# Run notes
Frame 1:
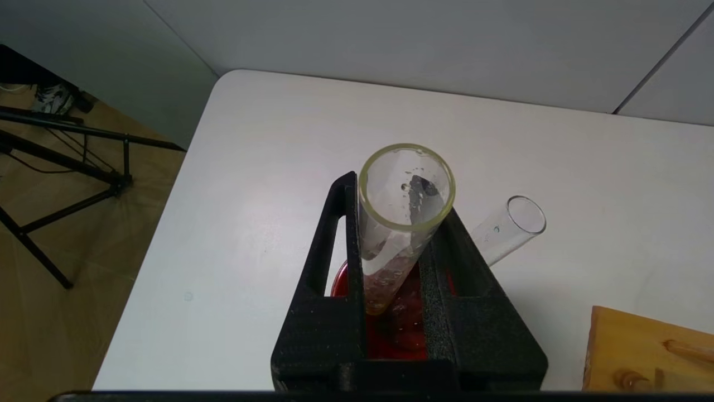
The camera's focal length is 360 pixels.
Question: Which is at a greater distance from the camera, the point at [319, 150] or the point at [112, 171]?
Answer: the point at [112, 171]

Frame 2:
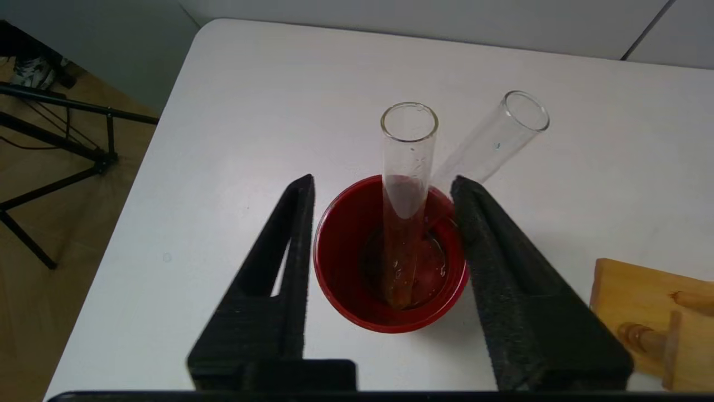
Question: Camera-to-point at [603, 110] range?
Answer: 273 mm

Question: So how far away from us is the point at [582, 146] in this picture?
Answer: 269 mm

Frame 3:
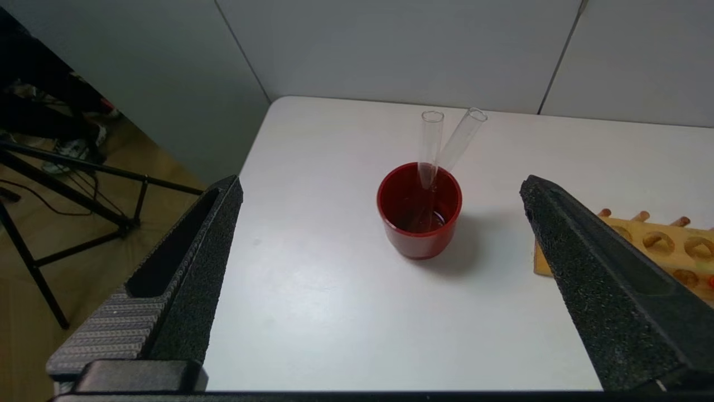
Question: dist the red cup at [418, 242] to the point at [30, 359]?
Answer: 1608 mm

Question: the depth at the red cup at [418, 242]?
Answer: 351 mm

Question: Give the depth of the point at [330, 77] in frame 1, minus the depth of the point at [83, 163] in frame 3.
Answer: -745 mm

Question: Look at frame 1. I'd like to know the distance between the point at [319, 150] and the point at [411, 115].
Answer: 95 mm

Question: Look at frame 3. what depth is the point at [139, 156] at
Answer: 1651 mm

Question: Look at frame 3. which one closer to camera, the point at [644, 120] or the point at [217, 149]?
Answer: the point at [644, 120]

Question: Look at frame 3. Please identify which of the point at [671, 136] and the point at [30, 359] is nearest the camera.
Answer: the point at [671, 136]

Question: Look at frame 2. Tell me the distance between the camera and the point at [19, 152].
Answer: 1448 mm

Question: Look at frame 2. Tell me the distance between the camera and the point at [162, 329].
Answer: 299 mm

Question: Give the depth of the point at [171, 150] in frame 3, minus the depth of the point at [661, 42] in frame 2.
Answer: 665 mm

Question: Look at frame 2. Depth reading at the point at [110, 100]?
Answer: 1414 mm

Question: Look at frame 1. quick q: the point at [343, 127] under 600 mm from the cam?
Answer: yep

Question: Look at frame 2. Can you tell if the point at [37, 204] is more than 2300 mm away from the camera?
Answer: nope

